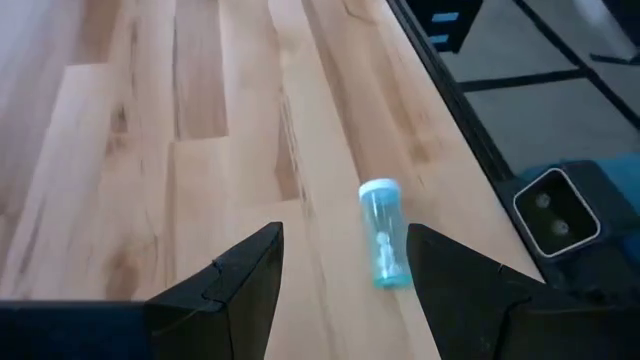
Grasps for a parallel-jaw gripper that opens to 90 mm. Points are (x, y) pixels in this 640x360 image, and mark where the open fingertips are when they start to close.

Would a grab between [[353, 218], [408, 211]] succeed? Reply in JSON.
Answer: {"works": true}

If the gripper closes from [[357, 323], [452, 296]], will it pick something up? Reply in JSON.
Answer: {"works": false, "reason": "misses"}

